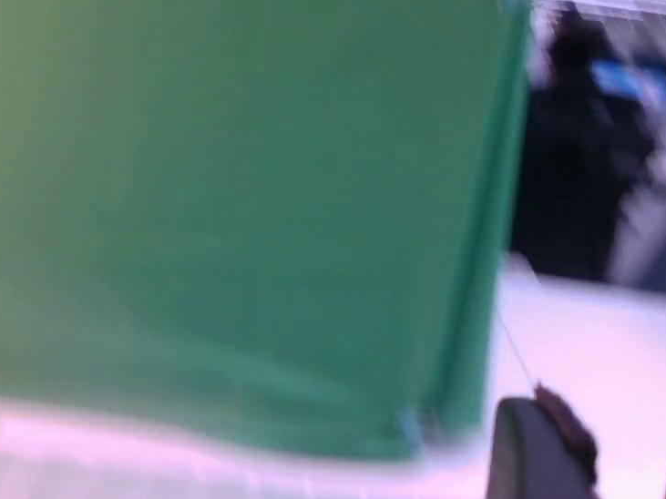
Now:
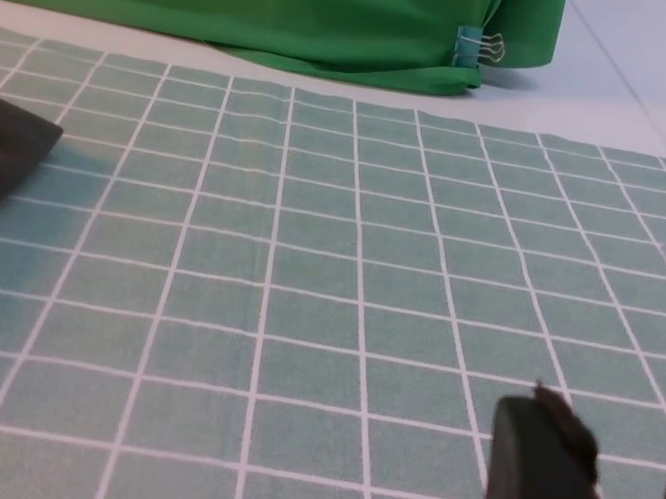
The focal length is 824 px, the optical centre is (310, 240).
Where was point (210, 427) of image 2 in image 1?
out of view
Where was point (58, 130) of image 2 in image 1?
out of view
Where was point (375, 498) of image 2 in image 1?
out of view
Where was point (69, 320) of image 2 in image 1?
out of view
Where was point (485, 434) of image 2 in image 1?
out of view
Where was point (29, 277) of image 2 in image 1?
out of view
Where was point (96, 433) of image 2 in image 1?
out of view
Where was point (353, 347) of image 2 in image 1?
out of view
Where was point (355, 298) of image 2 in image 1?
out of view
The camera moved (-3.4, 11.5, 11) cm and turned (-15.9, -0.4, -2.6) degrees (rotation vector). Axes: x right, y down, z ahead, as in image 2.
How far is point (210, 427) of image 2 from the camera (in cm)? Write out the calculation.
Match in image 1: out of view, so can't triangulate
Depth ≈ 32.4 cm
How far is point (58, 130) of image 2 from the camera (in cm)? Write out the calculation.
Match in image 1: out of view, so can't triangulate
Depth ≈ 45.9 cm
